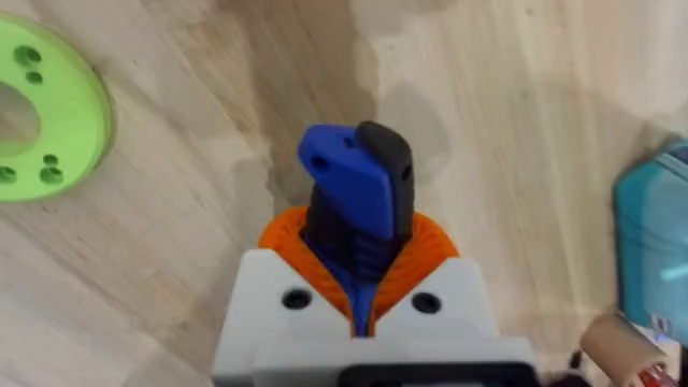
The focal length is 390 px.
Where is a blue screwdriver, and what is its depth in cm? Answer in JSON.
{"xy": [349, 187], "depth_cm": 15.4}
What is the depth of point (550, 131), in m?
0.290
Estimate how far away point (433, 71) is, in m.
0.241
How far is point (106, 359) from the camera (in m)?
0.283
